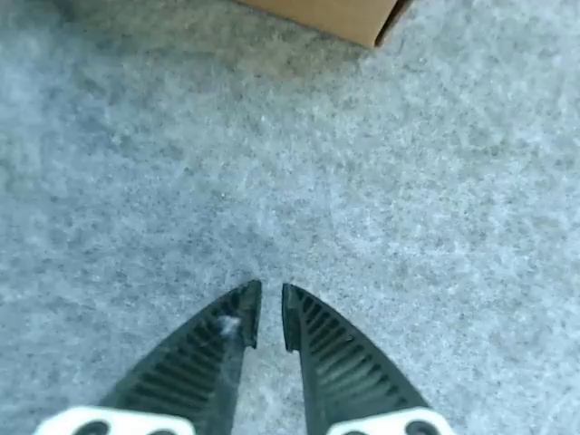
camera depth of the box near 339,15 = 13.4 centimeters
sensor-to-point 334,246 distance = 13.7 centimeters
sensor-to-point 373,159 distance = 14.1 centimeters
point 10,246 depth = 12.5 centimeters
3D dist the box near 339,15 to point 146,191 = 8.5 centimeters
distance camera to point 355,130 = 14.1 centimeters
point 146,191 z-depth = 13.2 centimeters
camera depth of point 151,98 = 13.5 centimeters
